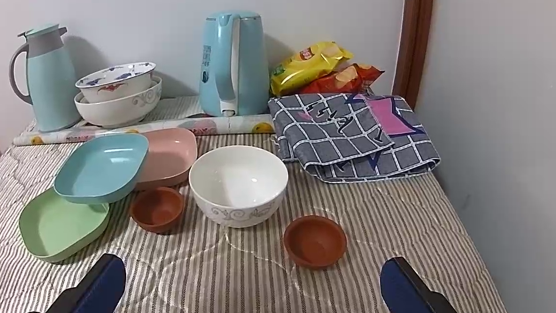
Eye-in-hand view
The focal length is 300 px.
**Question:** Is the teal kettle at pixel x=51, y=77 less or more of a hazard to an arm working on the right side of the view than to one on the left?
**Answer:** less

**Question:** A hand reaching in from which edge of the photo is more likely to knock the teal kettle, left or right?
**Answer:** left

